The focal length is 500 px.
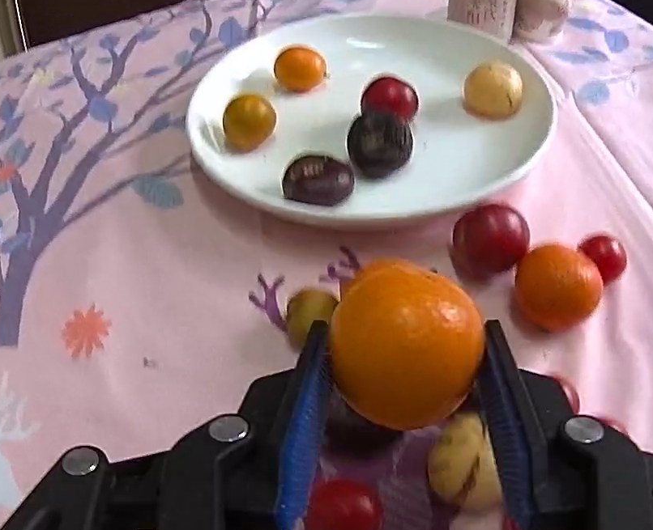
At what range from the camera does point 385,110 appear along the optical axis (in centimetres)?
30.8

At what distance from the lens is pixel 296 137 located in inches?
13.38

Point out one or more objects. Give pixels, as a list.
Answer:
- plate (492, 174)

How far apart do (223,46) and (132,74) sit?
0.308 feet

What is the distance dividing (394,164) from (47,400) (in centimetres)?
24.5

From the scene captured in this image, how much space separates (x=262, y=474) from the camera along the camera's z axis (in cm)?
7.2

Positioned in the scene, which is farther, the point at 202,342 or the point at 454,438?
the point at 202,342

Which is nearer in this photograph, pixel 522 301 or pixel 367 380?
pixel 367 380

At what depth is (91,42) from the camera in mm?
481

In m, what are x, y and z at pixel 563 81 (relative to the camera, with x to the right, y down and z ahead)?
(0.201, -0.157, 0.372)

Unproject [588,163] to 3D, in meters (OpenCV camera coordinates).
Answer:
(0.181, -0.069, 0.307)

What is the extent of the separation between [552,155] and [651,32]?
0.271 m

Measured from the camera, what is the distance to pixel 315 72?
360 millimetres

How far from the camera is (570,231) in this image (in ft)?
0.898

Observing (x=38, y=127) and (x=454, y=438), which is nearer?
(x=454, y=438)

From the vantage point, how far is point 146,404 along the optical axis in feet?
0.750

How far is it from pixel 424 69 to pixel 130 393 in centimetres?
32.7

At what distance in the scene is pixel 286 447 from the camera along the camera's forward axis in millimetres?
75
